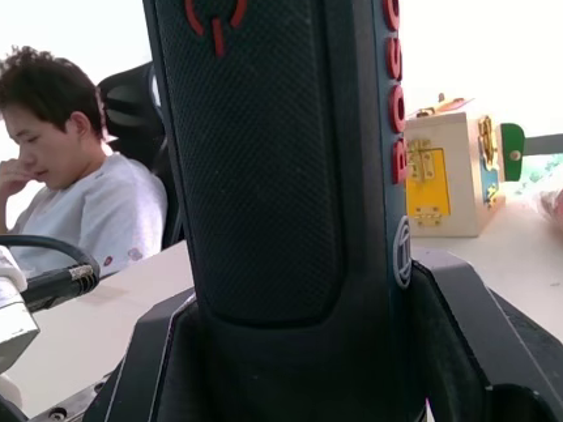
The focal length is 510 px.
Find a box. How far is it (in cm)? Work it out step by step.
Pixel: (456, 161)
Edges: (453, 111), (456, 236)
Size in the image = √((456 − 453)² + (236 − 111)²) = 125 px
Real size ≈ 12.7 cm
Distance from the camera = focal length × real size ÷ size in the image = 510 × 12.7 ÷ 125 = 51.8 cm
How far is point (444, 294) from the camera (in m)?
0.072
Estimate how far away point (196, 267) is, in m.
0.078
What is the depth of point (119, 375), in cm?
7.1
